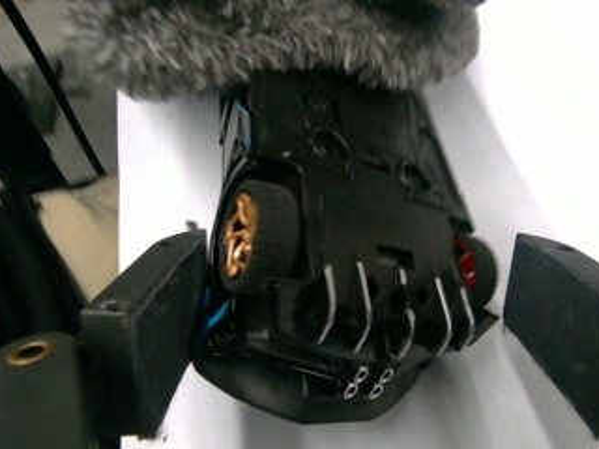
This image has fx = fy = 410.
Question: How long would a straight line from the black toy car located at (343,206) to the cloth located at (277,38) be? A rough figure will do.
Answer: ~0.05 meters.

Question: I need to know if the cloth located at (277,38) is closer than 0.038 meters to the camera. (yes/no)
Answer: No.

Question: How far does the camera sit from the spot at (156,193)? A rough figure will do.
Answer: ~0.16 meters.

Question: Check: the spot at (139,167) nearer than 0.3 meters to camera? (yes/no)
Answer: Yes.

